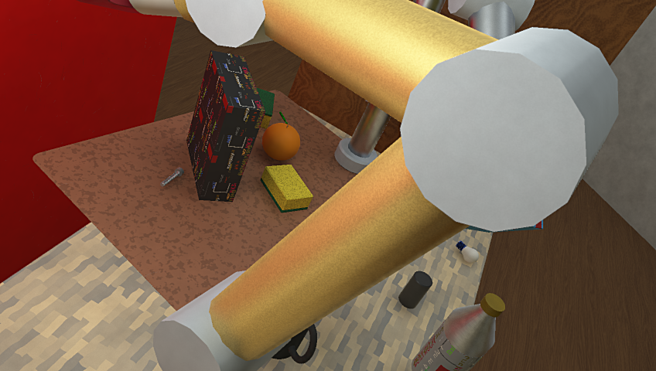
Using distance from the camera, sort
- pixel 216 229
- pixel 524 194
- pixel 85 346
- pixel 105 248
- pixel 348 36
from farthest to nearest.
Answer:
1. pixel 216 229
2. pixel 105 248
3. pixel 85 346
4. pixel 348 36
5. pixel 524 194

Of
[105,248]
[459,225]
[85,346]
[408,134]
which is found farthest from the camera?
[105,248]

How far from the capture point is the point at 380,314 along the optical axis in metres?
0.90

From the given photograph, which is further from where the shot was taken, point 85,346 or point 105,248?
point 105,248

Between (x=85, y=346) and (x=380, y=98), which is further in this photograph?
(x=85, y=346)

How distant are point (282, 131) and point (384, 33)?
0.76 m

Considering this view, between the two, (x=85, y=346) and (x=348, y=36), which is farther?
(x=85, y=346)

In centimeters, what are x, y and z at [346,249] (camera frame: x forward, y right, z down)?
(36.4, 1.2, 4.3)

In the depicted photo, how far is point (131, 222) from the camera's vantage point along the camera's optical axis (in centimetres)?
85.2

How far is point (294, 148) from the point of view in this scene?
109.0 cm

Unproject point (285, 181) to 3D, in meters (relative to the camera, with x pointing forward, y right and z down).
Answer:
(1.019, -0.079, -0.008)

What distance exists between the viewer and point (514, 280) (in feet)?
7.39

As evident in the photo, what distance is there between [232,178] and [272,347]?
49.3 cm

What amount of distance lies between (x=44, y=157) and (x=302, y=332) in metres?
0.52

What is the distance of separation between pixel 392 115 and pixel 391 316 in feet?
2.05

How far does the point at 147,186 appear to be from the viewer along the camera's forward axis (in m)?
0.93

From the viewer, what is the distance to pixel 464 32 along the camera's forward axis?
31.5 centimetres

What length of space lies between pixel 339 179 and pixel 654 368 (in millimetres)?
1779

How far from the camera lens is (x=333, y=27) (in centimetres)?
36.1

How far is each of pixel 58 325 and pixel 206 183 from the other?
329 millimetres

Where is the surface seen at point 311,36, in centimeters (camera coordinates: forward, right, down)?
(37.9, -1.2, -10.4)

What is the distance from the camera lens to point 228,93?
857 mm

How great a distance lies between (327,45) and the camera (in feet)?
1.20
